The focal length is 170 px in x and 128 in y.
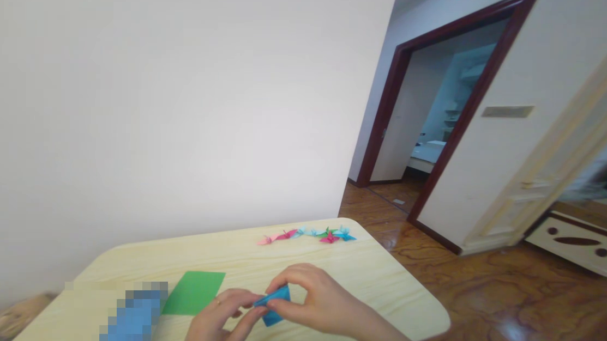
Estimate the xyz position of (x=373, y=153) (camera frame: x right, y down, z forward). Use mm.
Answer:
(909, -304, 2337)

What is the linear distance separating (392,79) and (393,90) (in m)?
0.150

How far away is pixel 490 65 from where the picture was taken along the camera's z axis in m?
1.136

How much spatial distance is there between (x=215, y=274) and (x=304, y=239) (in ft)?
0.854

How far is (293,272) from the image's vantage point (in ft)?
0.805

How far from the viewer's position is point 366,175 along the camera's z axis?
2.491m

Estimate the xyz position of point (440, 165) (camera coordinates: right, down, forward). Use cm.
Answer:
(110.7, -5.2, 149.7)

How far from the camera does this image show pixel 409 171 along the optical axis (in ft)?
9.295

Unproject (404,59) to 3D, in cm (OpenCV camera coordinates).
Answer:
(101.3, -149.7, 177.1)

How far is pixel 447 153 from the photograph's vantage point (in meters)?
1.445

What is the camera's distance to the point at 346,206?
196.7 cm

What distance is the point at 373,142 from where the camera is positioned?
226.9cm

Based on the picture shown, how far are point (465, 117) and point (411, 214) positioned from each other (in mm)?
1169

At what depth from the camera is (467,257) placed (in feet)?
4.464

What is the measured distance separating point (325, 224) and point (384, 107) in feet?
6.923

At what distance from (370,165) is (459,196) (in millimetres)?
1117

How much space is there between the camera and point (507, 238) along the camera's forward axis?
147.3cm

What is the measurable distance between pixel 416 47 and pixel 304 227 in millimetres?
2434
